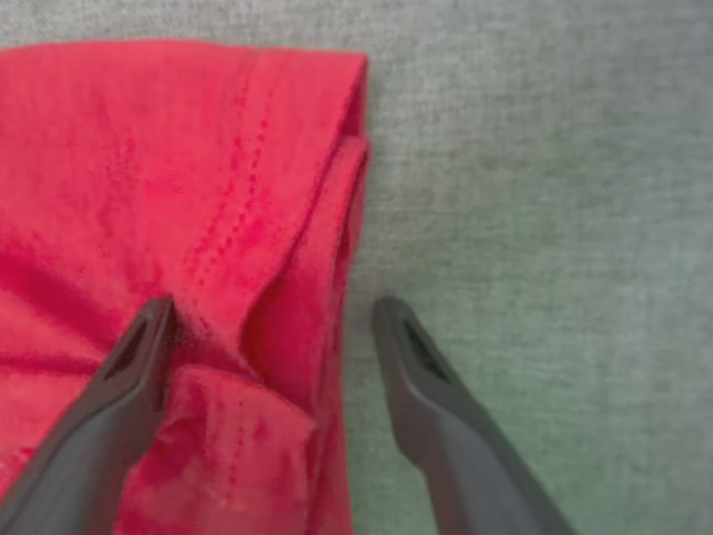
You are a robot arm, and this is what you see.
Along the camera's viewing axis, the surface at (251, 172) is 8.8 cm out.
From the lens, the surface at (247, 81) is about 8.6 cm away.
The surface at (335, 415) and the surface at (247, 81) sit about 6.5 cm from each other.
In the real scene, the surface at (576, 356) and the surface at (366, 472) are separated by 4.7 cm, point to point.
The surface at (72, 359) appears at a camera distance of 9.9 cm.
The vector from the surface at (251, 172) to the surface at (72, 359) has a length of 5.7 cm.
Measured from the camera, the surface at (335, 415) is 10.0 cm away.
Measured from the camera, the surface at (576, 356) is 10.0 cm away.
